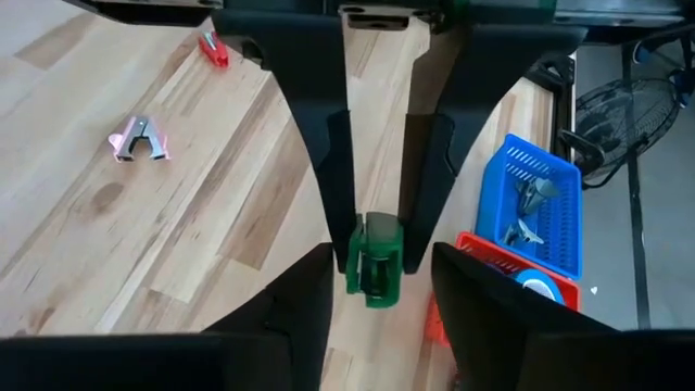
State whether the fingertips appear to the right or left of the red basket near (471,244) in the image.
left

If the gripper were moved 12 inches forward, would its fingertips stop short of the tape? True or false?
False.

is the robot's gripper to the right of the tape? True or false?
False.

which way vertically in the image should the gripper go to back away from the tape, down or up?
up

